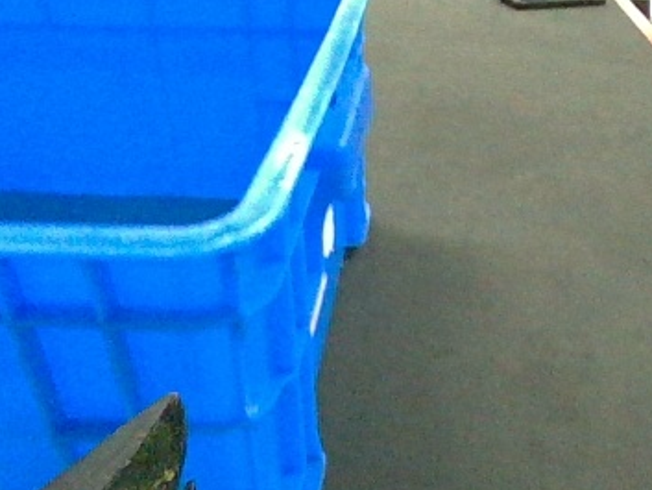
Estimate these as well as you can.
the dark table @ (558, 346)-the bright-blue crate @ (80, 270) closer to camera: the bright-blue crate
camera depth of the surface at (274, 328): 26.6 centimetres
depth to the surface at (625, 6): 118.5 centimetres
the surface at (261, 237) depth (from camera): 22.6 centimetres
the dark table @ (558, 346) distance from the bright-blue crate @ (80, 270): 29.0 centimetres
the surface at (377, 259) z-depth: 51.6 centimetres
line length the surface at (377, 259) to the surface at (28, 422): 29.1 centimetres
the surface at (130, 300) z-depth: 23.2 centimetres
